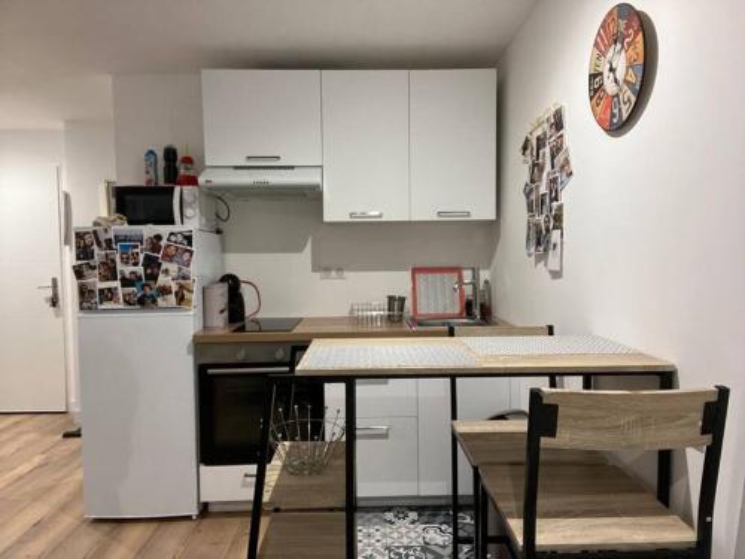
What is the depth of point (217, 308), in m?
2.654
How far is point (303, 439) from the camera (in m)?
2.029
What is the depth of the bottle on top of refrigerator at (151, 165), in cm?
299.6
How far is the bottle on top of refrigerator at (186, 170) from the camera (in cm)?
290.2
